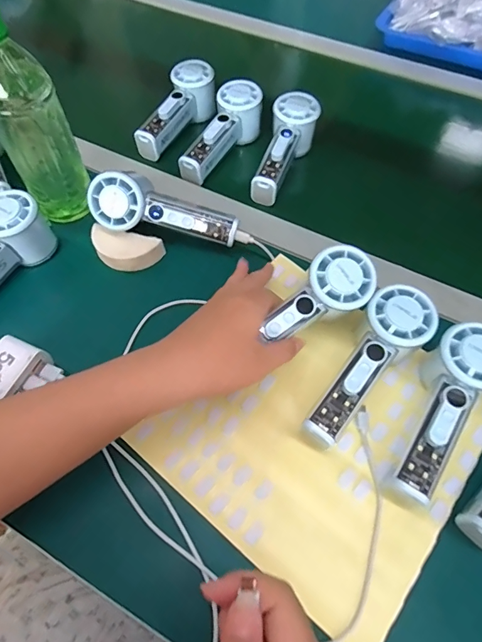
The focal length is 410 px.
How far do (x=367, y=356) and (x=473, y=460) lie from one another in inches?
4.85

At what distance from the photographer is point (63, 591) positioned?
39.8cm

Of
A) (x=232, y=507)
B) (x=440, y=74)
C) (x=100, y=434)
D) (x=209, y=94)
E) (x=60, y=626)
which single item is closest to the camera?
(x=100, y=434)

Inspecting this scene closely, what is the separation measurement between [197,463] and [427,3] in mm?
820

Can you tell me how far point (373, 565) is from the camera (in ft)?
0.983

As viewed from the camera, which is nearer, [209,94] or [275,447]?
[275,447]

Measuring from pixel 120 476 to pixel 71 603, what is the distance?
179mm

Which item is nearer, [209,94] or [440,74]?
[209,94]

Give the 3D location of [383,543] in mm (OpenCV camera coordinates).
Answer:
(108, 168, 308)

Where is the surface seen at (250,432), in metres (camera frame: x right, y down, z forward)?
(0.008, 0.094, 0.345)

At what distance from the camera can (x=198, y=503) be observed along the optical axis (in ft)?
1.049

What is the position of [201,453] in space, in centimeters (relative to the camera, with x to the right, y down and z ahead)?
(-3.3, 11.1, 34.0)

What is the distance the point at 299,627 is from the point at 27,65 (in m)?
0.480

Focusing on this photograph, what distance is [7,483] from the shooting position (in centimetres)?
26.5

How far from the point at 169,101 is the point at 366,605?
0.569 metres

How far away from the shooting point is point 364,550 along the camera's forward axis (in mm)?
304

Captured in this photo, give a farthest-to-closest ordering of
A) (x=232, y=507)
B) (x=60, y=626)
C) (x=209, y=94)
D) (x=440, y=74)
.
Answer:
(x=440, y=74), (x=209, y=94), (x=60, y=626), (x=232, y=507)

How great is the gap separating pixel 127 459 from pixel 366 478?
0.640ft

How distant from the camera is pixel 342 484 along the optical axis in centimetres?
32.8

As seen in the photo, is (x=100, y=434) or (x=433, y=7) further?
(x=433, y=7)

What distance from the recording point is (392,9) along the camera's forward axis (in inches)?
28.06

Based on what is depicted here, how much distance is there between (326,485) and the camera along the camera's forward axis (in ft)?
1.069

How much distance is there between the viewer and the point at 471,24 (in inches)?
25.42
